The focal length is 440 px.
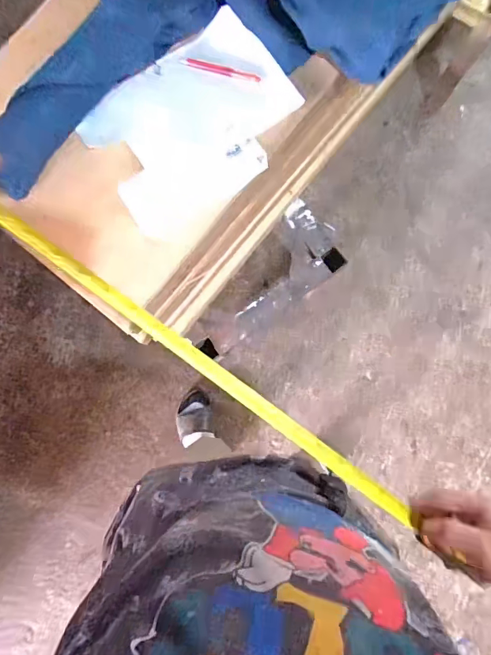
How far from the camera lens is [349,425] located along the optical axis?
4.244 feet

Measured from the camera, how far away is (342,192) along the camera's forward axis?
55.73 inches

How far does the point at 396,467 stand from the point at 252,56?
1120 mm

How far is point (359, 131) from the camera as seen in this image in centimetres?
139.9

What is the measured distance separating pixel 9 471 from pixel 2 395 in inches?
8.61

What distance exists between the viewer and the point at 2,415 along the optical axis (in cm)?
128.7

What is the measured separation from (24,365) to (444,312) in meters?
1.265

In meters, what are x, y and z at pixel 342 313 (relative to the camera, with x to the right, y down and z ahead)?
(0.292, -0.043, 1.331)

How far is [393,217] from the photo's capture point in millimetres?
1365

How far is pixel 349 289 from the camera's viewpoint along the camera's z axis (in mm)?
1361

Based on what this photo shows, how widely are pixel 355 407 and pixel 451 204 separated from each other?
69.8cm

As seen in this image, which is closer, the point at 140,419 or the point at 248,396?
the point at 248,396

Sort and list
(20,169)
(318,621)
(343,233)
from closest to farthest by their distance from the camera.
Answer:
(318,621) < (20,169) < (343,233)

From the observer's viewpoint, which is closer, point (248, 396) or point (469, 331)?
point (248, 396)

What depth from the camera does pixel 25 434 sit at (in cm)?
129.3

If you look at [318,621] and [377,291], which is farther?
[377,291]

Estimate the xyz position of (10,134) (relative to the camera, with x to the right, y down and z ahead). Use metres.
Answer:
(-0.304, -0.250, 0.571)

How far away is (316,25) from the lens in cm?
58.9

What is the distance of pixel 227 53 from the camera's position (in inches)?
24.00

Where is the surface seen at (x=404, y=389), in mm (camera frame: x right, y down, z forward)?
(468, 182, 1293)

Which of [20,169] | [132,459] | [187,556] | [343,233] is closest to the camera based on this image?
[187,556]

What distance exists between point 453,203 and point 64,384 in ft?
4.290

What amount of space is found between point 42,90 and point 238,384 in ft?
1.583
